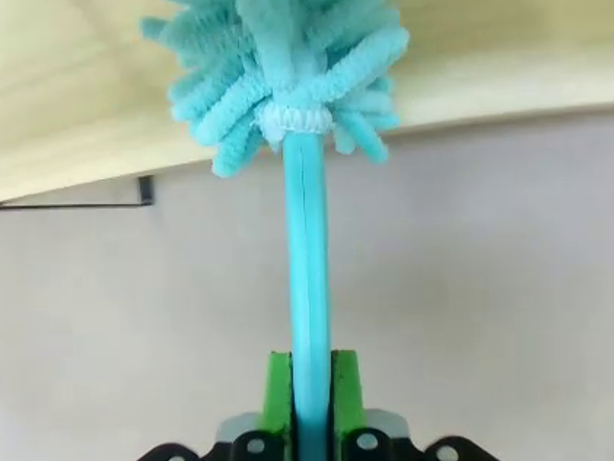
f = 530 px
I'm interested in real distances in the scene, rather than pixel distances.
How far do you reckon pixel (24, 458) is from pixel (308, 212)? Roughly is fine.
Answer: Roughly 558 millimeters.
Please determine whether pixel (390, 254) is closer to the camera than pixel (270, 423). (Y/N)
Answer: N.
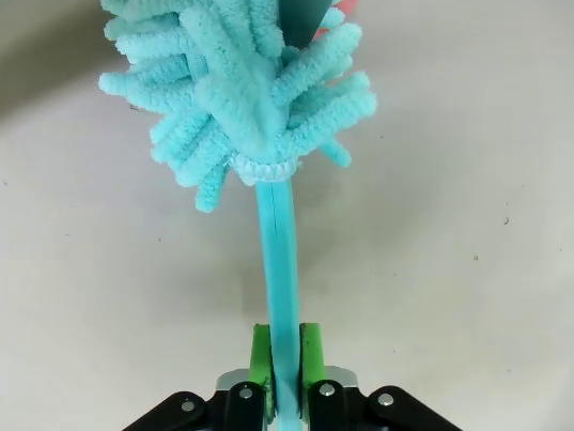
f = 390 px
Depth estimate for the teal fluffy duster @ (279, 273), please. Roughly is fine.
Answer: Roughly 117 millimeters.
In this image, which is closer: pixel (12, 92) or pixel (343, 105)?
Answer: Pixel (343, 105).
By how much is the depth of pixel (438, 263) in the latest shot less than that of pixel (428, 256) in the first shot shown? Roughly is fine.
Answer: 164 millimeters.
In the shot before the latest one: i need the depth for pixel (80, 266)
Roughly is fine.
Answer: Roughly 445 millimeters.
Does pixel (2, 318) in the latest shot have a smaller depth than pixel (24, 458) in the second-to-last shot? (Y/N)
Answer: Y.
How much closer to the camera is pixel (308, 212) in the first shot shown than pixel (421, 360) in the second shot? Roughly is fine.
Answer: 68 millimeters.
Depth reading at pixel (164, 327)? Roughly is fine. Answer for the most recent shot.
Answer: Roughly 197 millimeters.
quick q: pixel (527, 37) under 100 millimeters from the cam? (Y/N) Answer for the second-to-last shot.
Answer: N.
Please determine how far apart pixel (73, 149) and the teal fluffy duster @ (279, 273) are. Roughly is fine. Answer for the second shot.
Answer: Roughly 127 millimeters.
